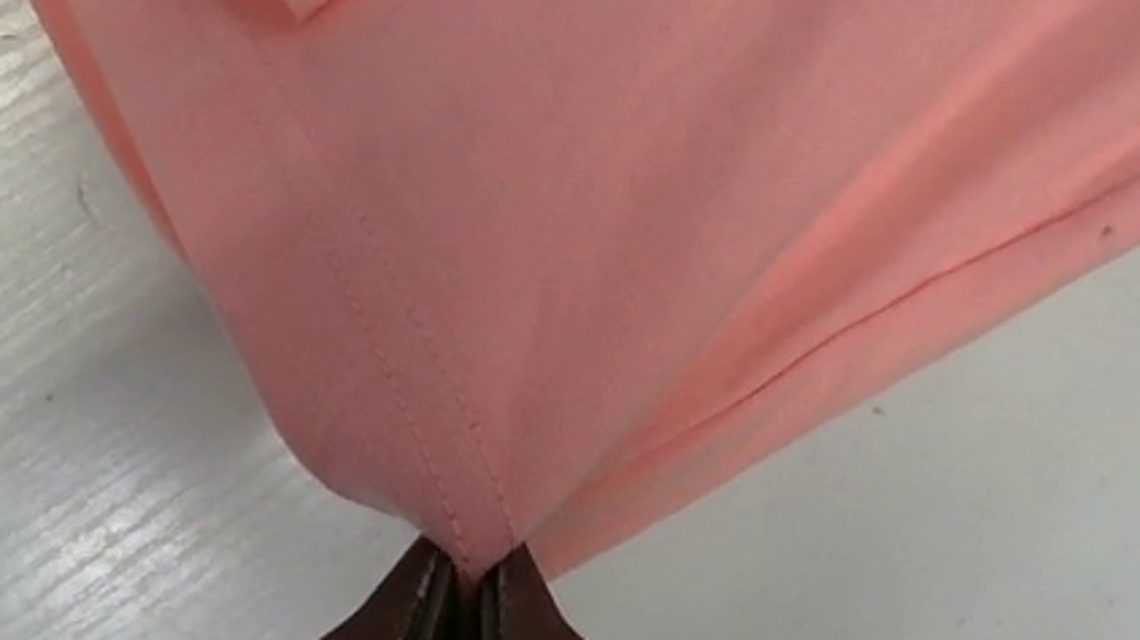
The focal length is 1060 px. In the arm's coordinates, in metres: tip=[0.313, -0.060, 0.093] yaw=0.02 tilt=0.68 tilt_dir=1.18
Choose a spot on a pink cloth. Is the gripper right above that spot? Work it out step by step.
Pink cloth: at (584, 122)
Going straight down, the gripper lands at: (363, 406)
Offset right in the image ≈ 0.036 m
Offset up in the image ≈ 0.059 m
Image right, in the arm's axes = (cos(yaw), sin(yaw)) = (cos(0.02), sin(0.02)) = (1.000, 0.020)
Image up, in the arm's axes = (-sin(yaw), cos(yaw)) = (-0.020, 1.000)
Move = offset right * image right + offset up * image up = 0.036 * (1.000, 0.020) + 0.059 * (-0.020, 1.000) = (0.035, 0.060) m
New position = tip + move = (0.313, -0.060) + (0.035, 0.060) = (0.348, 0.000) m
Length of the move = sqrt(0.035^2 + 0.060^2) = 0.069 m
Lined up (within 0.02 m)? 0.069 >= 0.02, so no
